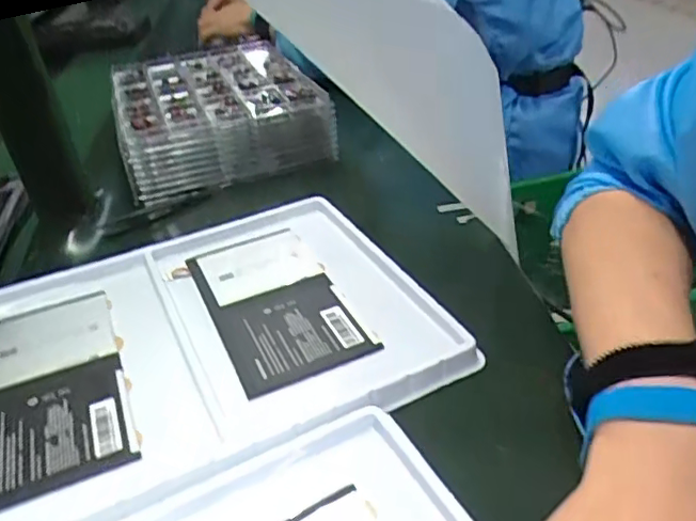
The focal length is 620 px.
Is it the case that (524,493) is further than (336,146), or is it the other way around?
(336,146)

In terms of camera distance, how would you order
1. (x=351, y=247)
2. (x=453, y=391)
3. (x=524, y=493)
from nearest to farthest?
(x=524, y=493)
(x=453, y=391)
(x=351, y=247)

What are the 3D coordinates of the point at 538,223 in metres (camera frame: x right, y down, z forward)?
(0.266, -0.051, 0.871)

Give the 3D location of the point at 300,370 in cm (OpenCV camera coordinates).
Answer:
(-2.9, 6.8, 38.5)

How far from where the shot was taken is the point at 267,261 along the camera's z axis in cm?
48.6

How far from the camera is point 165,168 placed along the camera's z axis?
0.584 metres

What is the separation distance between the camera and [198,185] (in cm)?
60.0

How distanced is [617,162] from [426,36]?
0.155 metres

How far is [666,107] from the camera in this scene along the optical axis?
1.132 feet

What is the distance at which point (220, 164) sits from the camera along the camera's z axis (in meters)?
0.604

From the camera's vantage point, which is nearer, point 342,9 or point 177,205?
point 342,9

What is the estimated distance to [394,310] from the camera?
0.446 metres

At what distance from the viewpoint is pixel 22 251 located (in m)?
0.542

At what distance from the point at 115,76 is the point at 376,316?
1.499 feet

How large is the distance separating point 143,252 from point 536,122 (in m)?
0.677

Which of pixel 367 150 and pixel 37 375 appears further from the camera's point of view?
pixel 367 150

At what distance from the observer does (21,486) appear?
328 millimetres

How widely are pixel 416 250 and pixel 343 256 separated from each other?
0.253 feet

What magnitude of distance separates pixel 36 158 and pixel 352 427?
372 millimetres

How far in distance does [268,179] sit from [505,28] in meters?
0.366

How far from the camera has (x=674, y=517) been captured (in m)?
0.222

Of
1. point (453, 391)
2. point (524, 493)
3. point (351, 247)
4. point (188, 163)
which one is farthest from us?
point (188, 163)

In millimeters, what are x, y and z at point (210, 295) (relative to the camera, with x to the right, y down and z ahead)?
(-101, 26, 461)
